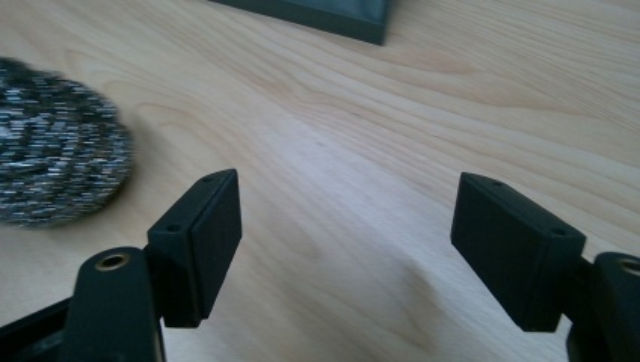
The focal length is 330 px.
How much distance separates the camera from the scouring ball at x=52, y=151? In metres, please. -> Approx. 0.117 m
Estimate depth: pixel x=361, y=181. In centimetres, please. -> Approx. 14.2 cm
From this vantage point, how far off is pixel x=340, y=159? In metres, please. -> Approx. 0.148 m
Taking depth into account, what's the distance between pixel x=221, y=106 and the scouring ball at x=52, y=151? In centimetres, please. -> Approx. 7.4 cm
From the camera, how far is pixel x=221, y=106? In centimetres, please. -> Approx. 16.8 cm
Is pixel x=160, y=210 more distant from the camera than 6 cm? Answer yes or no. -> Yes
